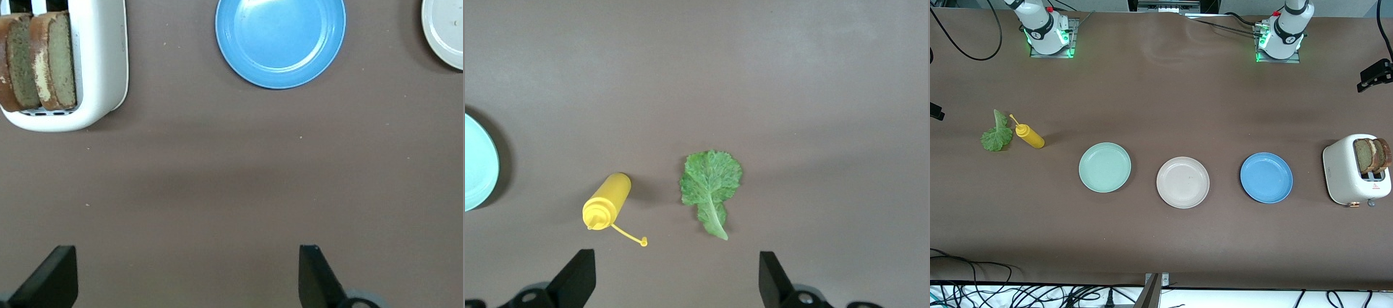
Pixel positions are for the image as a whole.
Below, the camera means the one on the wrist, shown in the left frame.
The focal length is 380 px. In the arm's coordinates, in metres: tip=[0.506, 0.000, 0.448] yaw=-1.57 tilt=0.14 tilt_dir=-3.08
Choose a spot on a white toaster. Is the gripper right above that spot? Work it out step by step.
White toaster: pixel (98, 19)
Going straight down, the gripper lands at: (203, 86)
Gap right in the picture ≈ -0.119 m
Gap up in the picture ≈ 0.104 m
Picture right, in the arm's axes = (cos(yaw), sin(yaw)) = (cos(-1.57), sin(-1.57)) = (0.001, -1.000)
Picture up, in the arm's axes = (-sin(yaw), cos(yaw)) = (1.000, 0.001)
Move = gap right * picture right + gap up * picture up = -0.119 * (0.001, -1.000) + 0.104 * (1.000, 0.001) = (0.104, 0.119) m
Goal = tip + move = (0.506, 0.000) + (0.104, 0.119) = (0.610, 0.119) m
Distance to move = sqrt(0.104^2 + 0.119^2) = 0.158 m
Lined up (within 0.02 m)? 0.158 >= 0.02, so no
